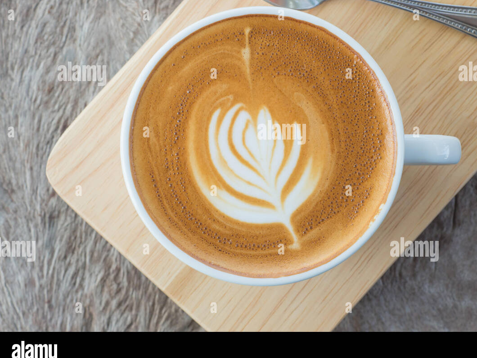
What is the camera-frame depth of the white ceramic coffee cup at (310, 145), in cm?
22.5
